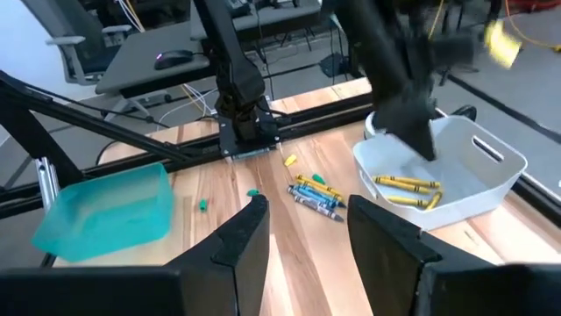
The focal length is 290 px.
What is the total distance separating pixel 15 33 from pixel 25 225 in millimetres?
2825

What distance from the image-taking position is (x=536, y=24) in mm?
2789

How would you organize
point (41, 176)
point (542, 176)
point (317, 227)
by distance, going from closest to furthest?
point (317, 227), point (41, 176), point (542, 176)

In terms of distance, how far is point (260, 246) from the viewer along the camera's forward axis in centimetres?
8.1

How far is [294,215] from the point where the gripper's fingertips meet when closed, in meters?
0.35

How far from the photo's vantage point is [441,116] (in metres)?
0.56

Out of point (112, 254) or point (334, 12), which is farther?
point (112, 254)

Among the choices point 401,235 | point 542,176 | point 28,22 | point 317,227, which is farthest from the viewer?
point 28,22

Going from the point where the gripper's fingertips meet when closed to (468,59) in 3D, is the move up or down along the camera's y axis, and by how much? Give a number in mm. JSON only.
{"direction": "up", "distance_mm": 119}

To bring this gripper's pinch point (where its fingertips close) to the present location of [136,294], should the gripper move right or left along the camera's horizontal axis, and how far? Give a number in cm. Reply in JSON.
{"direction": "left", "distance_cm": 2.9}

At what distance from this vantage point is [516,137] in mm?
1685

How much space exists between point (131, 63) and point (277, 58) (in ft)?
8.00

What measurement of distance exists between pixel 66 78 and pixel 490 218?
2.92m

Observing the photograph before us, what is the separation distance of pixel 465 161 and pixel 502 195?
3.49 inches

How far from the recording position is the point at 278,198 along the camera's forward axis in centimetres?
48.8

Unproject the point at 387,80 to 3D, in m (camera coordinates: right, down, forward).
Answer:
(0.111, -0.084, 0.307)

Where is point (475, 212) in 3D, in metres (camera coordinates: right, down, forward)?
(0.265, 0.076, 0.393)

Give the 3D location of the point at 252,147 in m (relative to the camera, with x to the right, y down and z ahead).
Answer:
(-0.069, -0.021, 0.580)

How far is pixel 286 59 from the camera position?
3.19m

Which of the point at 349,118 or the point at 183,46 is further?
the point at 183,46

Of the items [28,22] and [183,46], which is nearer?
[183,46]

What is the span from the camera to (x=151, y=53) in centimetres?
102.5

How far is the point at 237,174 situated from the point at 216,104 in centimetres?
14.2

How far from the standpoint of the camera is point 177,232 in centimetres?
46.8

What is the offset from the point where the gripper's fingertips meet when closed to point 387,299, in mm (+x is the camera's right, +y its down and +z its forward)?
(16, 19, -35)

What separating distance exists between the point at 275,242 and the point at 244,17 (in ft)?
2.47

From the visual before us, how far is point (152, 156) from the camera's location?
61.0 centimetres
